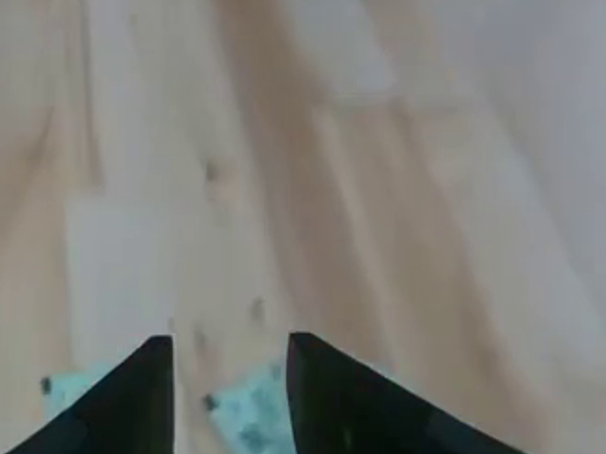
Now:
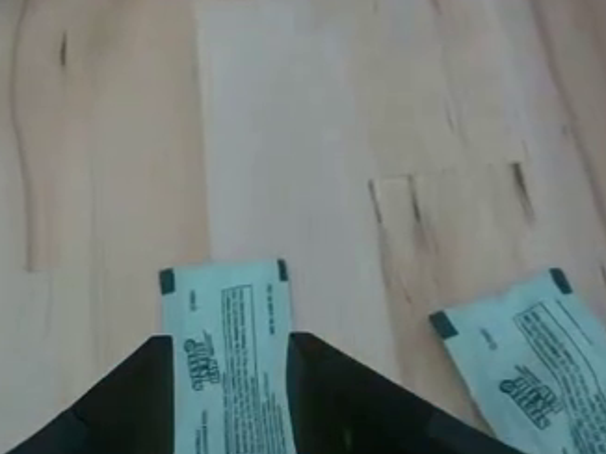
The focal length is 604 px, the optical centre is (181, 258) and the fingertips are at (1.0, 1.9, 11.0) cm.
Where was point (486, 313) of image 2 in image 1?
[234, 393]
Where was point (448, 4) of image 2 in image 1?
[218, 201]
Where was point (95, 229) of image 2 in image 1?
out of view
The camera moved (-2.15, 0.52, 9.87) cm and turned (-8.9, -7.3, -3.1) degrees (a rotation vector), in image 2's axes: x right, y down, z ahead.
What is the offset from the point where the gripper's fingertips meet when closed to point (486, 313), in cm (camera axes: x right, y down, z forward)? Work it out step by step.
Same point in image 1: (234, 393)
Lens distortion: small
Without the rotation = (234, 393) rotated by (8.9, 7.3, 3.1) degrees = (306, 303)
Disparity in x = 306 − 486 = -180 px
Pixels from centre = 306 − 181 = 125 px
Depth = (focal length × move right − pixels from centre × move ahead) ÷ disparity = (604 × (-2.15) − 125 × 9.87) ÷ (-180) = (-1298.6 − 1233.75) ÷ (-180) = -2532.35 ÷ (-180) = 14.1 cm
Right of the camera = (x − centre x) × depth ÷ focal length = (486 − 181) × 14.1 ÷ 604 = 7.1 cm
Down from the camera = (y − centre y) × depth ÷ focal length = (313 − 258) × 14.1 ÷ 604 = 1.3 cm
Offset = (right, down, depth) − fingertips = (7.1, 1.3, 14.1) − (1.0, 1.9, 11.0) = (6.1, -0.6, 3.1) cm
Would the fingertips close on that exact spot? no
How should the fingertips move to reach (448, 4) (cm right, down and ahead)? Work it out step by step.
Same point in image 1: (218, 201)
Lens distortion: small
Without the rotation = (218, 201) rotated by (8.9, 7.3, 3.1) degrees = (304, 107)
Disparity in x = 304 − 448 = -144 px
Pixels from centre = 304 − 181 = 123 px
Depth = (focal length × move right − pixels from centre × move ahead) ÷ disparity = (604 × (-2.15) − 123 × 9.87) ÷ (-144) = (-1298.6 − 1214.01) ÷ (-144) = -2512.61 ÷ (-144) = 17.4 cm
Right of the camera = (x − centre x) × depth ÷ focal length = (448 − 181) × 17.4 ÷ 604 = 7.7 cm
Down from the camera = (y − centre y) × depth ÷ focal length = (4 − 258) × 17.4 ÷ 604 = -7.3 cm
Offset = (right, down, depth) − fingertips = (7.7, -7.3, 17.4) − (1.0, 1.9, 11.0) = (6.7, -9.2, 6.4) cm
Would the fingertips close on that exact spot? no
